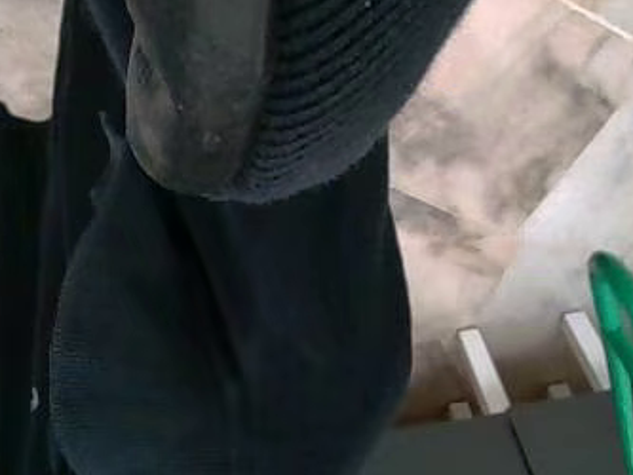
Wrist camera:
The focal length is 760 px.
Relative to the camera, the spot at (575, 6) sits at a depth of 886 millimetres.
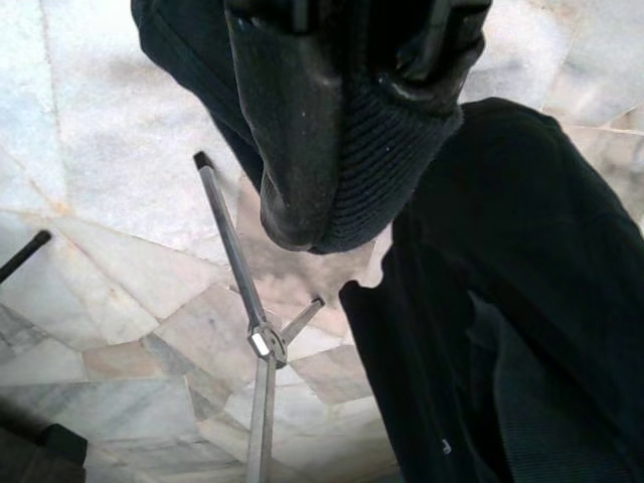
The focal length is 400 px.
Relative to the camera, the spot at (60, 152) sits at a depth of 700 millimetres.
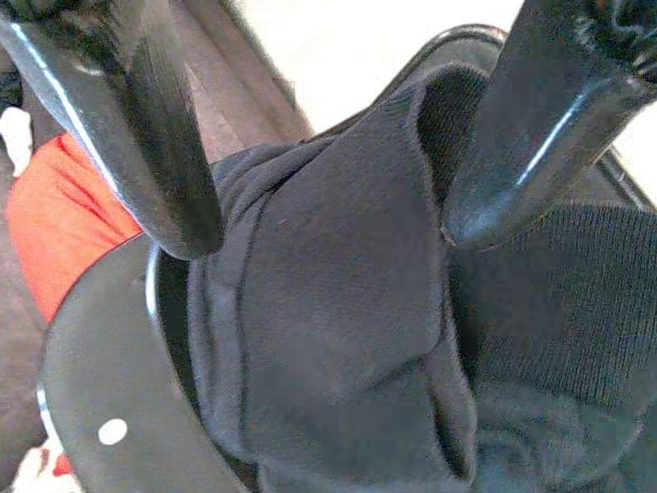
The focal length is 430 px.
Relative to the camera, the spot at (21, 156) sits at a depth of 749 millimetres.
